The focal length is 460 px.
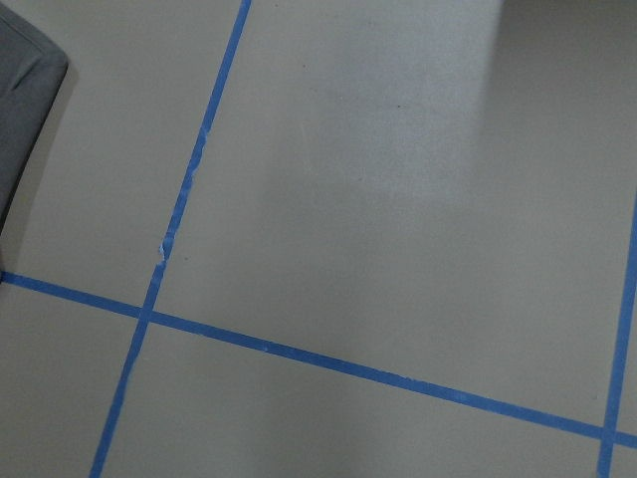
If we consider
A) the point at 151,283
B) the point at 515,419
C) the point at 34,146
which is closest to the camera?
the point at 515,419

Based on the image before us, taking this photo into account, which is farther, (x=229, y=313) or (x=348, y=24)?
(x=348, y=24)

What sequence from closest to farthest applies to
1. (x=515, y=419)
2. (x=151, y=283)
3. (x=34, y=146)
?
(x=515, y=419)
(x=151, y=283)
(x=34, y=146)

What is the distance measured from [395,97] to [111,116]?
0.273 metres

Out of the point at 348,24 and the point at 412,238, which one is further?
the point at 348,24

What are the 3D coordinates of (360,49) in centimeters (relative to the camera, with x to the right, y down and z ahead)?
(3.9, -18.1, 44.3)

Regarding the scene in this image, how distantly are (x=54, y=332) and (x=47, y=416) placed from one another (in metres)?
0.072

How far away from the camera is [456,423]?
0.378 metres

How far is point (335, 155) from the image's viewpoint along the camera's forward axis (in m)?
0.425

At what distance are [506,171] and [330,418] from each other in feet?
0.868

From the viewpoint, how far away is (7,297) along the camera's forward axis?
0.418m

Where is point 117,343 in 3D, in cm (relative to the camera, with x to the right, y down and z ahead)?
(-17.7, 9.3, 40.5)

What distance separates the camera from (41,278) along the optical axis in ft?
1.377

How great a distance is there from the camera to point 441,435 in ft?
1.236

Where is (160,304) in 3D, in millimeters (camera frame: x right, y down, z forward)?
(-141, 59, 409)

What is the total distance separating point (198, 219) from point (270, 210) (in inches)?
2.61

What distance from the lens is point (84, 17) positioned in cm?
46.8

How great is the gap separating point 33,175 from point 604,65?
548 mm

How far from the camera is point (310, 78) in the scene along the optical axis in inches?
17.36

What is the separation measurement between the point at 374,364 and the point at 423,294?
0.073m

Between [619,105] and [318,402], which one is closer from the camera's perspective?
[318,402]

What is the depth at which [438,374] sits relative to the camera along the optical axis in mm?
385

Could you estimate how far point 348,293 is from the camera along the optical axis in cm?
40.2
